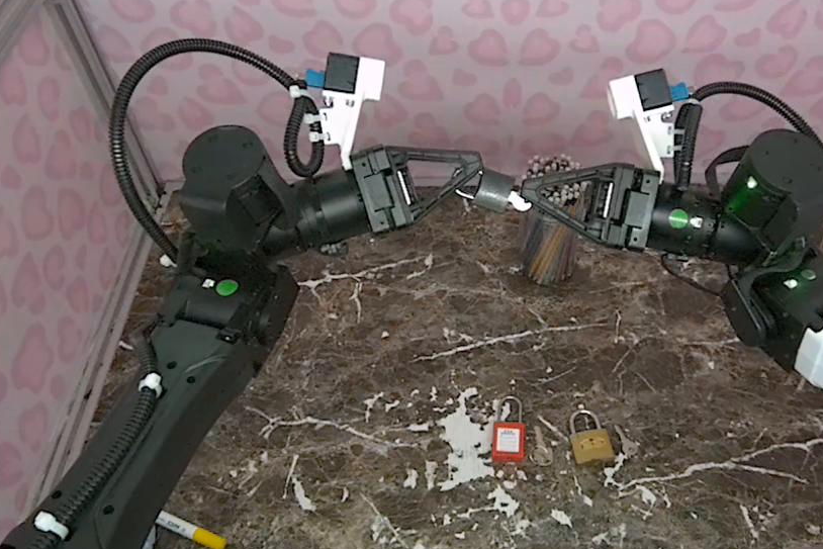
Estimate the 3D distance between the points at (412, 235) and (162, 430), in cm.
70.8
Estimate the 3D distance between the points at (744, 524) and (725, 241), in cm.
44.4
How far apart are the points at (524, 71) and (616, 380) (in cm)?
46.1
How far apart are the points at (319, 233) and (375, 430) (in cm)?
43.9
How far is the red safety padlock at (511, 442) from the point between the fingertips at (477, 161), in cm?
43.4
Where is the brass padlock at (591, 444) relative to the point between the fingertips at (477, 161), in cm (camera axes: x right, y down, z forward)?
14.2, 31.3, 30.4
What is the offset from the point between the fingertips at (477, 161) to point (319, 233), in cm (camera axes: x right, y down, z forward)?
-12.3, 6.0, -3.4
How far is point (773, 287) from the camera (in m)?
0.573
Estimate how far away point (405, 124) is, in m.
1.182
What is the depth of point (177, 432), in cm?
48.6
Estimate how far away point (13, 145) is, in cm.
93.0
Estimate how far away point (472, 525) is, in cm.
88.2
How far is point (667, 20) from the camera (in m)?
1.054
